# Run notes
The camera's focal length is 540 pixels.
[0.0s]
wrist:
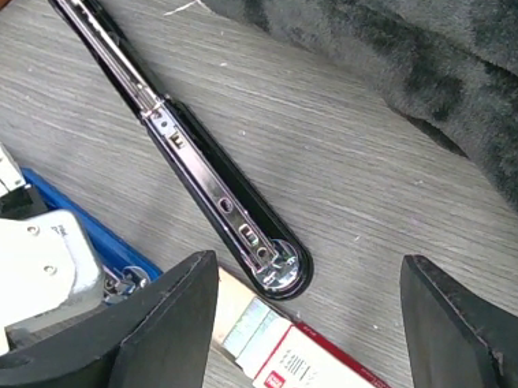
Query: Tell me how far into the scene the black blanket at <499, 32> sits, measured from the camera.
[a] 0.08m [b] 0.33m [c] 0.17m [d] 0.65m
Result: c
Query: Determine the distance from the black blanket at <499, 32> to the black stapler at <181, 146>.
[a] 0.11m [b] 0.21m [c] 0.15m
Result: b
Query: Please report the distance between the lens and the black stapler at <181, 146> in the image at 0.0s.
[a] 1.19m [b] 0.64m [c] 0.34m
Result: c
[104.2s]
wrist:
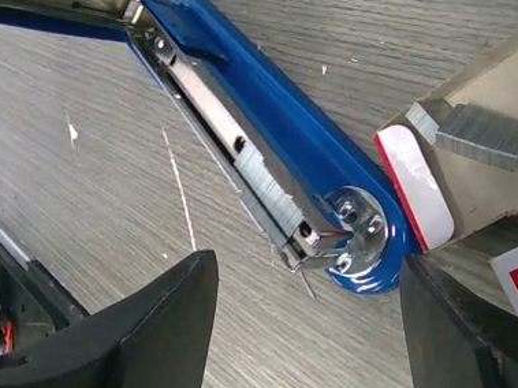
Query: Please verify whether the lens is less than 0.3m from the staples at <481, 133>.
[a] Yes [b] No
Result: a
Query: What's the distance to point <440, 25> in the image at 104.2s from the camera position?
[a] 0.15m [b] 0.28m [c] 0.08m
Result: a
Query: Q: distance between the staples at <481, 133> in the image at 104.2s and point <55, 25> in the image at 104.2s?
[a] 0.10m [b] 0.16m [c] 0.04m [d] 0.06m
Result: b
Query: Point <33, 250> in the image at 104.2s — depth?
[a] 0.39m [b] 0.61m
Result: a
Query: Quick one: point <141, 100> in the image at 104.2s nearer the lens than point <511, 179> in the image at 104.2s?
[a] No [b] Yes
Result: a
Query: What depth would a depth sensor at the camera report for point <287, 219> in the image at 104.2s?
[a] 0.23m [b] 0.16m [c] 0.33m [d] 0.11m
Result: b
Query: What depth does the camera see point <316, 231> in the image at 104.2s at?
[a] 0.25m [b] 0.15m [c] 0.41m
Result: b
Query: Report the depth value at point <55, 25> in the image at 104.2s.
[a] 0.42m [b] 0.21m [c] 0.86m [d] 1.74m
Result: b
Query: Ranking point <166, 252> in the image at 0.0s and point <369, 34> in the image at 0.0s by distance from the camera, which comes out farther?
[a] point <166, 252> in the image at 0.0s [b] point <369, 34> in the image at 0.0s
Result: a
